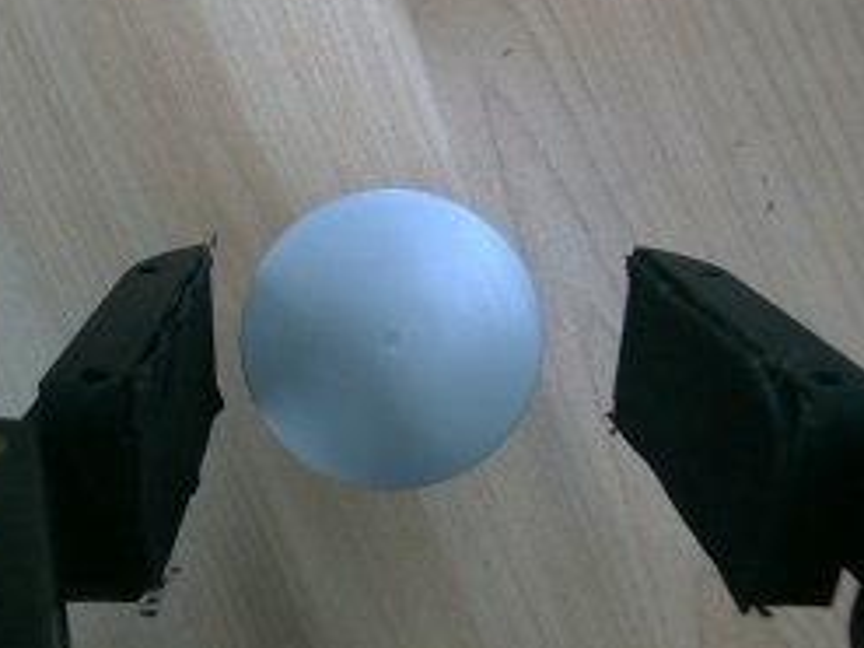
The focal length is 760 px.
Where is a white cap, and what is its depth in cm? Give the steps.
Location: (393, 327)
Opposite edges: (391, 190), (391, 488)
Apparent size = 488 - 190 = 298 px
Physical size ≈ 4.1 cm
Distance from the camera = focal length * physical size / apparent size = 760 * 4.1 / 298 = 10.5 cm
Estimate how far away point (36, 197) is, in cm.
15.2
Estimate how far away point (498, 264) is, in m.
0.104
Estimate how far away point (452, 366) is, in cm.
10.2
